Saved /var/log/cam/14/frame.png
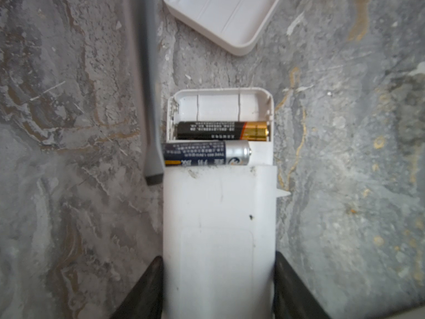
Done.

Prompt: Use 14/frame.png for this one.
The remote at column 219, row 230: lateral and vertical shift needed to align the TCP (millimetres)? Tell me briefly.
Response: Approximately 2 millimetres to the right and 24 millimetres up.

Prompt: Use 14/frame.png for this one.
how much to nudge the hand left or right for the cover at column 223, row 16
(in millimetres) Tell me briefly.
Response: Probably 5 millimetres to the right.

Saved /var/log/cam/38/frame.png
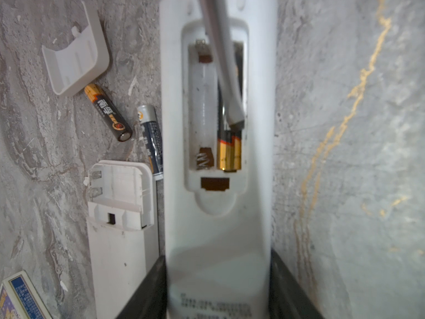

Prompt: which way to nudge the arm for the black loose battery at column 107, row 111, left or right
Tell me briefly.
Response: Left.

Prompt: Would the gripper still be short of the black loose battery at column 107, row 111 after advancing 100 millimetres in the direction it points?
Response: No.

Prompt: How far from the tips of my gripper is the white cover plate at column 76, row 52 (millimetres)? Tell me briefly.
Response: Around 167 millimetres, I'd say.

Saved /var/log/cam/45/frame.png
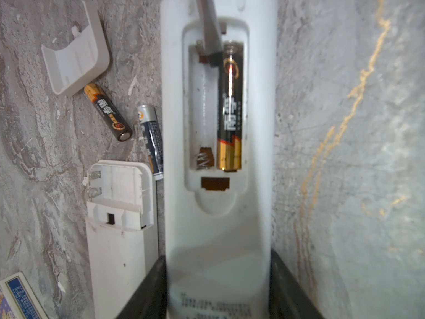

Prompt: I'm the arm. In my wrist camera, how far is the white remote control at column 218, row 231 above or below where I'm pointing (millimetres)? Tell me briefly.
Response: Just 27 millimetres up.

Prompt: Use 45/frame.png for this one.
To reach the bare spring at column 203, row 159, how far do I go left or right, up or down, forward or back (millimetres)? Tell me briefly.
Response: About 5 millimetres to the left, 51 millimetres up and 11 millimetres forward.

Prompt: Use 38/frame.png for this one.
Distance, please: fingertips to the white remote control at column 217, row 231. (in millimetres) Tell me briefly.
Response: It's 27 millimetres.

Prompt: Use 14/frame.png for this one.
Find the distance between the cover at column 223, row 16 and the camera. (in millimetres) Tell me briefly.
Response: 99 millimetres from the camera.

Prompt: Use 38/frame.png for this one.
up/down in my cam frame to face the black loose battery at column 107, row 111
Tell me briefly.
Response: Up in the wrist-cam view.

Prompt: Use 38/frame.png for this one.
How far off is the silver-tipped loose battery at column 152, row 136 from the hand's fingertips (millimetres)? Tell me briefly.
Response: Close to 74 millimetres.

